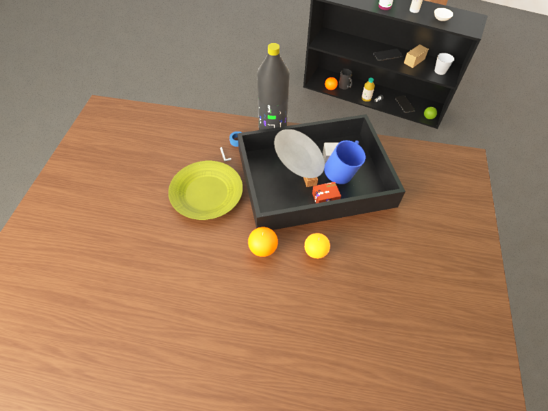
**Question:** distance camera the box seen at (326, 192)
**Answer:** 109 centimetres

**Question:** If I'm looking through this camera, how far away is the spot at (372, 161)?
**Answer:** 120 centimetres

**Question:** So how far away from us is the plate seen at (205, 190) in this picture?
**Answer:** 113 centimetres

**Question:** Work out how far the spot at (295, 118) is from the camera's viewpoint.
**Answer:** 246 centimetres

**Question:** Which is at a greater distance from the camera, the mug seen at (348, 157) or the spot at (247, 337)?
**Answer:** the mug seen at (348, 157)

